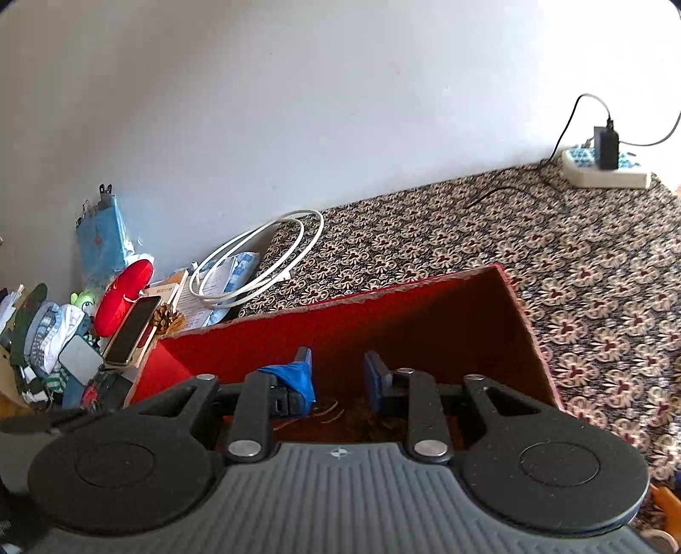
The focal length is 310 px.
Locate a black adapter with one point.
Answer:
[607,147]

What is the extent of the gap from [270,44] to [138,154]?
37.9cm

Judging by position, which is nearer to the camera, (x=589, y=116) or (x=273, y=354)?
(x=273, y=354)

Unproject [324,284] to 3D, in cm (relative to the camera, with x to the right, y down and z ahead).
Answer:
(-2.1, 0.9, 43.3)

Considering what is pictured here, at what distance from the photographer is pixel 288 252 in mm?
481

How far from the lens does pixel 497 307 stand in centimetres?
17.9

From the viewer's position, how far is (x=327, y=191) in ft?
1.93

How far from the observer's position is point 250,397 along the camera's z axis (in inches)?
2.91

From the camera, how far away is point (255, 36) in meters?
0.41

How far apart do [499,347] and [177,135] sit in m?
0.65

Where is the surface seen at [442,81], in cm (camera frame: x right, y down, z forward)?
(16.8, -32.2, 42.6)

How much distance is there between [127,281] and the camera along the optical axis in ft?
1.82

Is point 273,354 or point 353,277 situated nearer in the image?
point 273,354

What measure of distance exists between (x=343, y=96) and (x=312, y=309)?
416 millimetres

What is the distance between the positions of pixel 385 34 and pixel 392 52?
0.113ft

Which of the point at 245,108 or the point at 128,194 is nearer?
the point at 245,108

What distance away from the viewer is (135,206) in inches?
25.26

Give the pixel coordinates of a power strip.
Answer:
(605,173)

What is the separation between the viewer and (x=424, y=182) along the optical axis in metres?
0.55
